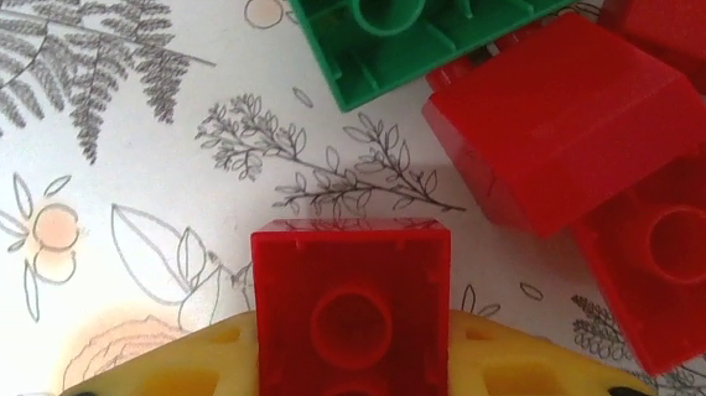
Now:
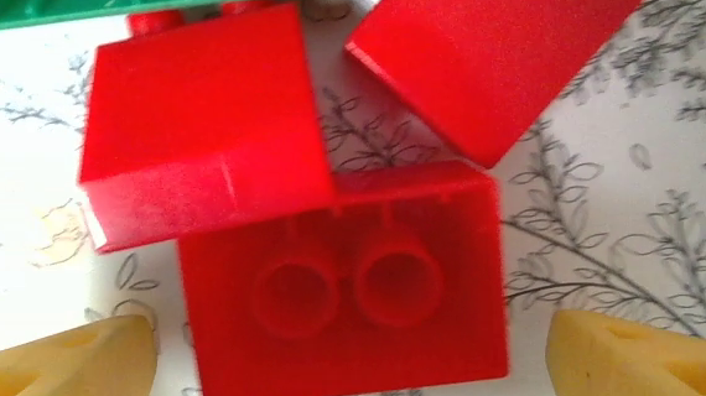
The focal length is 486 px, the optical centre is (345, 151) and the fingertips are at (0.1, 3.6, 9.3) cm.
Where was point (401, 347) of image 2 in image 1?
out of view
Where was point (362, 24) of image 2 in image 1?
[628, 8]
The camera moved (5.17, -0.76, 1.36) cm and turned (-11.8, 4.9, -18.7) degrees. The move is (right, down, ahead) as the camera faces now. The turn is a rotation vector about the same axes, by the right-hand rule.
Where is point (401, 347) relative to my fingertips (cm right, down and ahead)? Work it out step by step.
Match in image 1: out of view, so can't triangulate
Depth by eye ≈ 7.3 cm
Right of the camera = (x - centre x) * depth / focal length = (401 - 345) * 7.3 / 486 = 0.8 cm
Down from the camera = (y - centre y) * depth / focal length = (347 - 151) * 7.3 / 486 = 2.9 cm
Offset = (right, down, depth) - fingertips = (0.8, 2.9, 7.3) - (0.1, 3.6, 9.3) = (0.7, -0.7, -2.0) cm
Would closing now pinch that exact spot? maybe
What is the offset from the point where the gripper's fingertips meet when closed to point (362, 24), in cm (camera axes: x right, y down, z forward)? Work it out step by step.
Match in image 1: (628, 8)
Lens distortion: small
Without the rotation = (628, 8) rotated by (11.8, -4.9, 18.7) degrees = (638, 0)
Shift in x = 638 - 362 = 276 px
Pixels from centre = 638 - 345 = 293 px
Depth = (focal length * move right - pixels from centre * move ahead) / shift = (486 * 5.17 - 293 * 1.36) / 276 = (2512.62 - 398.48) / 276 = 2114.14 / 276 = 7.7 cm
Right of the camera = (x - centre x) * depth / focal length = (362 - 345) * 7.7 / 486 = 0.3 cm
Down from the camera = (y - centre y) * depth / focal length = (24 - 151) * 7.7 / 486 = -2.0 cm
Offset = (right, down, depth) - fingertips = (0.3, -2.0, 7.7) - (0.1, 3.6, 9.3) = (0.2, -5.6, -1.6) cm
Would closing now pinch that exact spot? no
